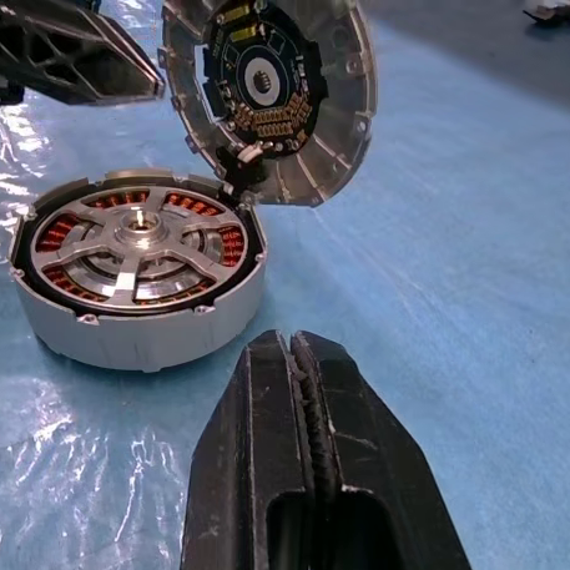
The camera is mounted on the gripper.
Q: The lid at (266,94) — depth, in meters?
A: 0.169 m or so.
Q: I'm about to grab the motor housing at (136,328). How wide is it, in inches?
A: Around 3.3 in across.
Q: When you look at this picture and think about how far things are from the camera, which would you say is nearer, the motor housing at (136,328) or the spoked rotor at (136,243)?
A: Should be the motor housing.
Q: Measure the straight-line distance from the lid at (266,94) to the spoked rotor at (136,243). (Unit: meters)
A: Looks like 0.069 m.
